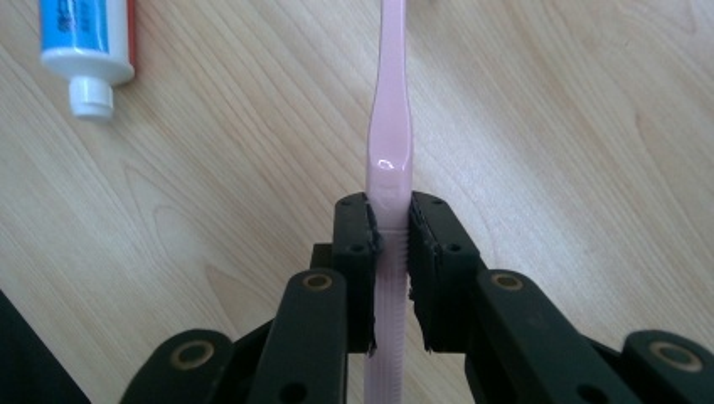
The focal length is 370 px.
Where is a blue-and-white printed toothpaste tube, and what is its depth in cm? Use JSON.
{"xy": [88, 26], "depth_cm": 16.8}
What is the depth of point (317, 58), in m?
0.198
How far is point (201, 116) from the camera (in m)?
0.200
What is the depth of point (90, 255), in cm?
20.4
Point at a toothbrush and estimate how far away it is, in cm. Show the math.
Pixel: (388, 164)
Endpoints: (370, 201), (409, 202)
Apparent size = √((409 - 370)² + (202 - 201)²) = 39 px
True size ≈ 1.0 cm
Depth = focal length · true size / apparent size = 370 · 1.0 / 39 = 9.5 cm
